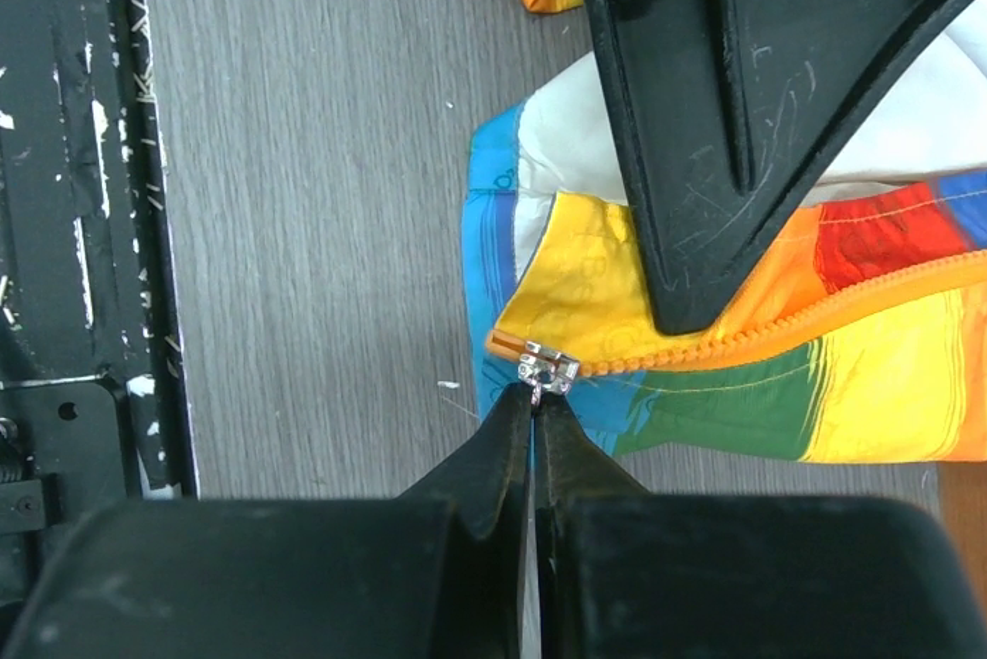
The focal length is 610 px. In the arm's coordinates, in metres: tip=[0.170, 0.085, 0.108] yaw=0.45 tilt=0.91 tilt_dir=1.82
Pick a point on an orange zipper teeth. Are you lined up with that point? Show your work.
Orange zipper teeth: pixel (873, 296)
Where the gripper would land if it went straight down: (469, 374)
Offset right in the picture ~ 0.098 m
Offset up in the picture ~ 0.027 m
Picture right, in the arm's axes = (cos(yaw), sin(yaw)) = (cos(0.45), sin(0.45)) = (0.900, 0.435)
Picture up, in the arm's axes = (-sin(yaw), cos(yaw)) = (-0.435, 0.900)
Move = offset right * picture right + offset up * picture up = 0.098 * (0.900, 0.435) + 0.027 * (-0.435, 0.900) = (0.076, 0.067) m
Goal = tip + move = (0.170, 0.085) + (0.076, 0.067) = (0.246, 0.152) m
Distance to move = sqrt(0.076**2 + 0.067**2) = 0.101 m
Lined up (within 0.02 m)? 0.101 >= 0.02, so no
